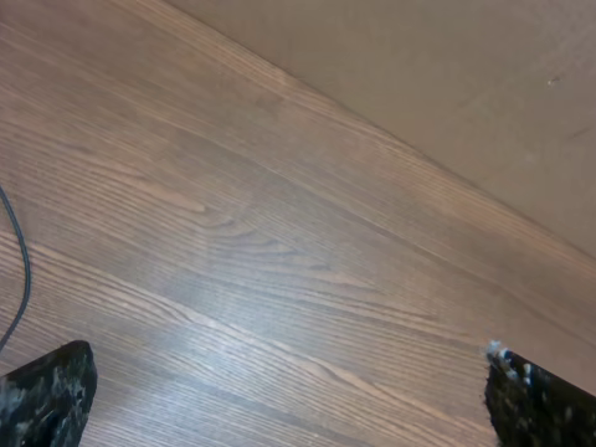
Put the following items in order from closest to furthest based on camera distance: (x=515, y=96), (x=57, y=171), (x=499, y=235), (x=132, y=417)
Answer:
(x=132, y=417), (x=57, y=171), (x=515, y=96), (x=499, y=235)

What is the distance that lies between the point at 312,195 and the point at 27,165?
34.7 centimetres

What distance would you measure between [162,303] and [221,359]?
94 mm

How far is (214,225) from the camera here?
0.51 meters

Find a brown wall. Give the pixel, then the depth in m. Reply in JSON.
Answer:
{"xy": [494, 86], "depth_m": 0.525}

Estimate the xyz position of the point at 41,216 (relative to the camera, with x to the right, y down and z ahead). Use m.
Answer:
(-0.279, -0.007, 0.436)

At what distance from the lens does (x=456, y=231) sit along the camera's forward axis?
0.66 m

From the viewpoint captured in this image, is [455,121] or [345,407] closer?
[345,407]

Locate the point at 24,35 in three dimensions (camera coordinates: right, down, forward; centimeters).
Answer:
(-33.0, -22.7, 48.0)

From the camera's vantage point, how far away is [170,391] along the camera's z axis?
1.434 ft

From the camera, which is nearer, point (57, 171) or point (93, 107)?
point (57, 171)

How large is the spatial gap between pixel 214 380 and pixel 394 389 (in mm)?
244

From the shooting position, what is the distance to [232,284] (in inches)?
19.53

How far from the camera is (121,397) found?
418mm

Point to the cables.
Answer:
(20, 236)

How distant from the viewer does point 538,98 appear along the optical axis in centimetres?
52.0

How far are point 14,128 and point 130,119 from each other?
12.5 centimetres

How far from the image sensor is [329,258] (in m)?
0.56

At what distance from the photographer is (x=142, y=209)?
1.571 feet
